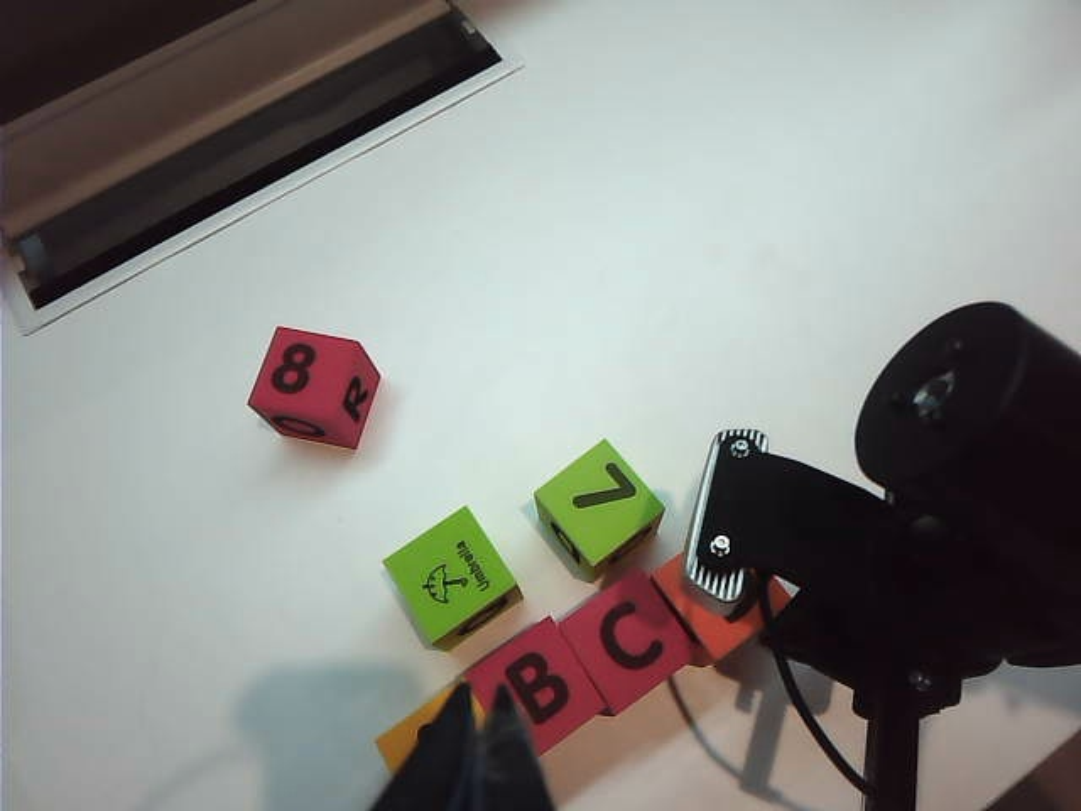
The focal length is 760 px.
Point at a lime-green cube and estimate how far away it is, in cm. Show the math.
Location: (598, 507)
Edges: (565, 467), (629, 548)
Size in the image = sqrt((629 - 565)**2 + (548 - 467)**2) = 103 px
Actual size ~ 5.4 cm
Depth = focal length * actual size / size in the image = 760 * 5.4 / 103 = 39.8 cm
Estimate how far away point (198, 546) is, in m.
0.455
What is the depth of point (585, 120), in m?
0.560
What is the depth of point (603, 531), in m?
0.396
